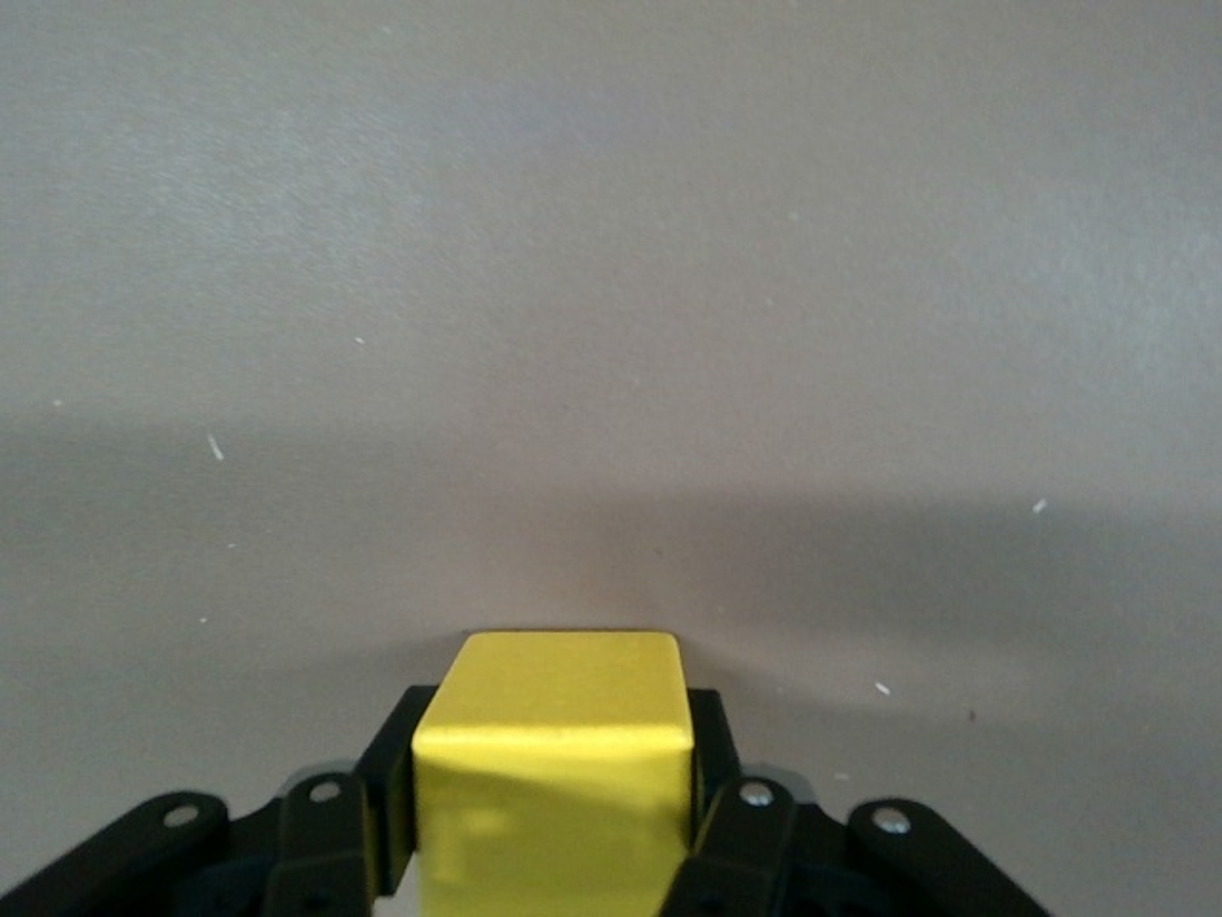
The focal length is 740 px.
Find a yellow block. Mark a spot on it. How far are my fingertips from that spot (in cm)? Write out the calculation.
Where the fingertips would meet: pixel (567, 730), depth: about 16.4 cm
Yellow block: pixel (554, 736), depth: about 13.1 cm
Forward = object depth - fingertip depth = 13.1 - 16.4 = -3.3 cm
Right of the fingertips: about 0.0 cm
Down from the fingertips: about -1.1 cm
Straight-line distance = sqrt(forward^2 + right^2 + down^2) = sqrt((-3.3)^2 + 0.0^2 + (-1.1)^2) = 3.5 cm
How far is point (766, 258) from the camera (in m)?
0.17
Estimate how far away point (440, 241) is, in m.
0.17
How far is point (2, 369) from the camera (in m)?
0.18
